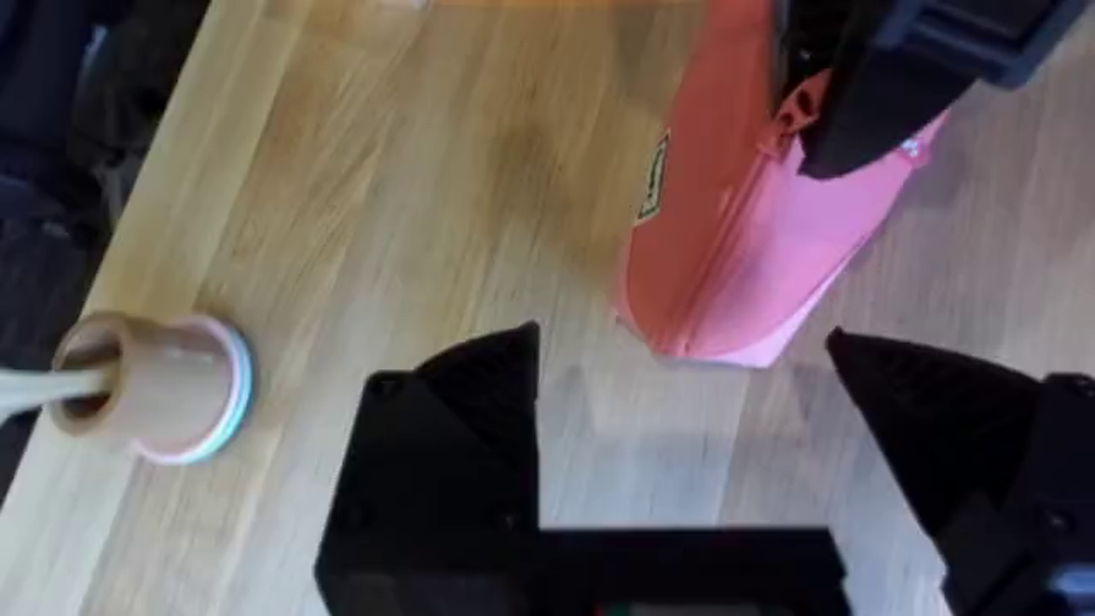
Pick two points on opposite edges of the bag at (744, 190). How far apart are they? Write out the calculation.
True span ≈ 11.4 cm
Edges: (645, 340), (824, 72)
Span in the image = sqrt((824 - 645)^2 + (340 - 72)^2) = 322 px
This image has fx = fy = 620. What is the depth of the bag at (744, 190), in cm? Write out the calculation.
Distance = focal length * true span / span in the image = 620 * 11.4 / 322 = 22.0 cm
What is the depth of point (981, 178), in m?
0.275
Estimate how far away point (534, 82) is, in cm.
35.0
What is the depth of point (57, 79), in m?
1.007
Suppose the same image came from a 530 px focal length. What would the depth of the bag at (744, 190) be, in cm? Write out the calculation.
Distance = focal length * true span / span in the image = 530 * 11.4 / 322 = 18.8 cm
